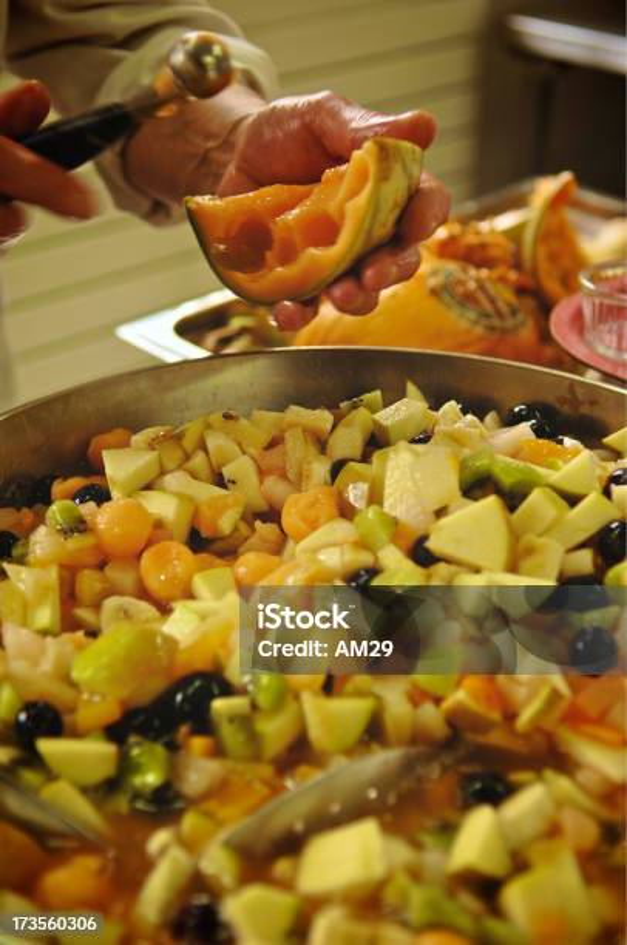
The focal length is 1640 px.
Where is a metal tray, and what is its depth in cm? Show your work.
Location: (213, 308)
Edges: (125, 340), (616, 201)
Size in pixels = sqrt((616 - 125)^2 + (340 - 201)^2) = 510 px
Actual size: about 36.0 cm
Depth = focal length * actual size / size in pixels = 1640 * 36.0 / 510 = 115.8 cm
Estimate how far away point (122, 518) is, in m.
0.81
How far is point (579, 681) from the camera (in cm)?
73.3
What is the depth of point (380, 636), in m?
0.75
